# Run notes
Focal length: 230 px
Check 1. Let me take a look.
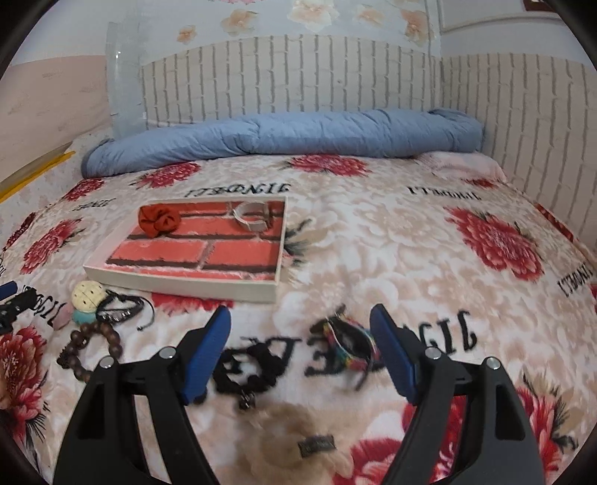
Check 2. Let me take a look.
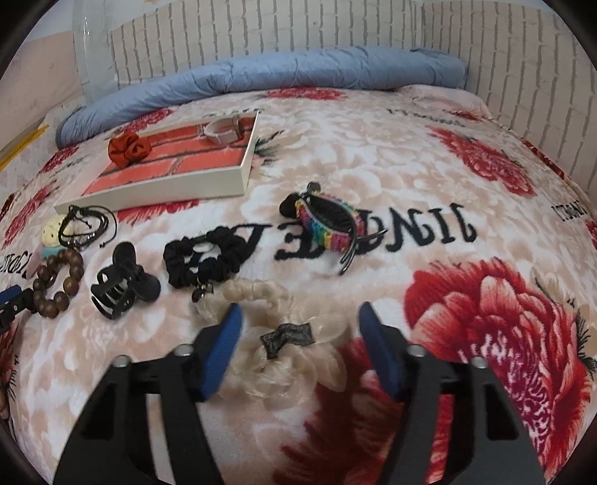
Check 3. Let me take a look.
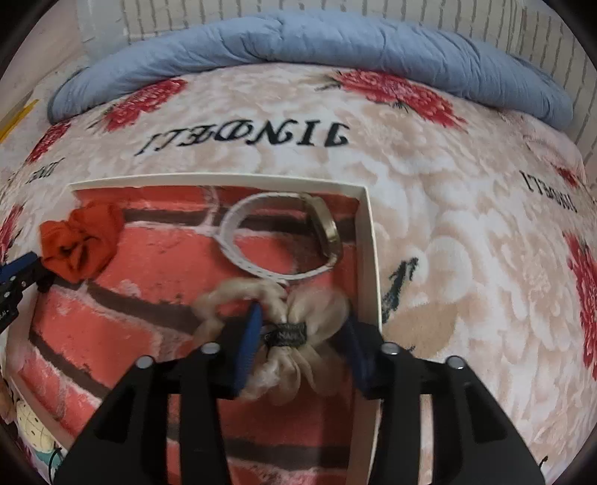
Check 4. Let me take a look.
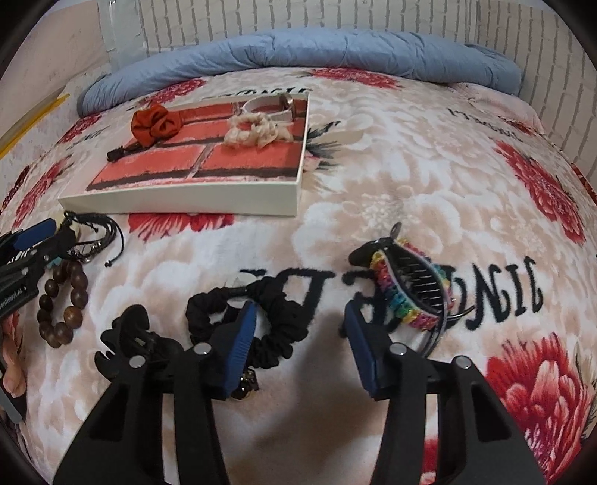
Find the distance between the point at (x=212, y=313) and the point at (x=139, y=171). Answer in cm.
23.4 centimeters
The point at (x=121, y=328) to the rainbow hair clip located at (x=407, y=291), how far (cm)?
15.0 centimeters
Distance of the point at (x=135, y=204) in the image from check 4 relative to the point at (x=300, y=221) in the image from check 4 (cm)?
16.0 centimeters
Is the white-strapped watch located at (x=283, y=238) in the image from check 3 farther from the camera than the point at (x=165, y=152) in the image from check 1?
no
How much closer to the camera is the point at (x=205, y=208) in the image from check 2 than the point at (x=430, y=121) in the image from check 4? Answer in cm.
8.8 centimeters
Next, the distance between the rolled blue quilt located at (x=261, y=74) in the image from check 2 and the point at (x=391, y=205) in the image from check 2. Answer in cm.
76.6 centimeters
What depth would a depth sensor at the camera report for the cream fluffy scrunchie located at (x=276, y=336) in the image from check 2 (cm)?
11.0 centimeters
